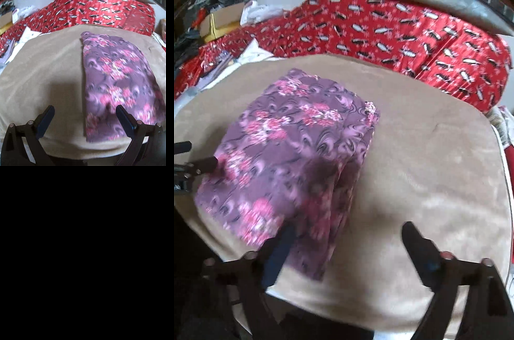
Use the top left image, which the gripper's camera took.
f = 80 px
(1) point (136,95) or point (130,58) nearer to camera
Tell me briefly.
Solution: Point (136,95) is closest.
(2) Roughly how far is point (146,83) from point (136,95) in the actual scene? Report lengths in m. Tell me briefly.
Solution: It's about 0.052 metres.
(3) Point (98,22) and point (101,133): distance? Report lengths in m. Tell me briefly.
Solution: Straight line: 0.588 metres.
